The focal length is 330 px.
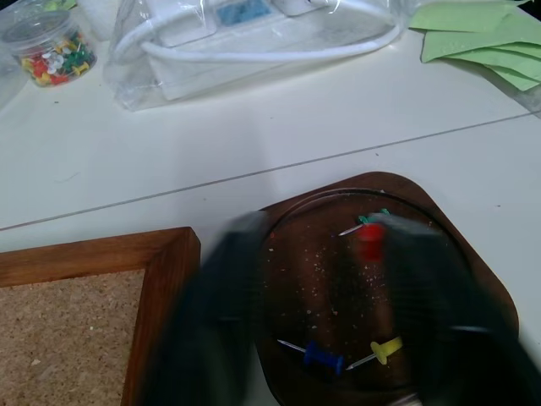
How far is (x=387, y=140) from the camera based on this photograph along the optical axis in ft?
0.663

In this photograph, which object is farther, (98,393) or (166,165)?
(166,165)

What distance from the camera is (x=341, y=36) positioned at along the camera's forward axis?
25.2 cm

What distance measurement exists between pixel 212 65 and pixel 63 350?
0.193 metres

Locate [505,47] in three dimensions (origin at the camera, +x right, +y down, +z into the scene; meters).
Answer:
(0.174, -0.112, 0.238)

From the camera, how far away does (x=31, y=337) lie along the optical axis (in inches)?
5.72

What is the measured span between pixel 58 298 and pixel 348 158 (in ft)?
0.553

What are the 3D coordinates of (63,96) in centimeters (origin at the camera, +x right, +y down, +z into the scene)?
(-17.8, -9.4, 28.9)

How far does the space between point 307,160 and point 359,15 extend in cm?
13.1

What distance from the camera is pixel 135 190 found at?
20.5 centimetres

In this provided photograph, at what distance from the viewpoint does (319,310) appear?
0.138 m

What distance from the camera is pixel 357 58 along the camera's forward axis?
262mm

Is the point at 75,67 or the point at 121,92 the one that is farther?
the point at 75,67

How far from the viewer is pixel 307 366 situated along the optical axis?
125 millimetres

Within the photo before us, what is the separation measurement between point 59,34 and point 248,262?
0.329m

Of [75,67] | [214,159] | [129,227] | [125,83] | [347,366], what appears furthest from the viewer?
[75,67]

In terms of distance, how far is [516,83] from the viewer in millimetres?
221

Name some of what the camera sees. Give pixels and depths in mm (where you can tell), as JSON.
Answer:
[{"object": "dark brown tray", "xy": [405, 190], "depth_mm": 165}, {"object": "red pushpin", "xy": [368, 240]}]
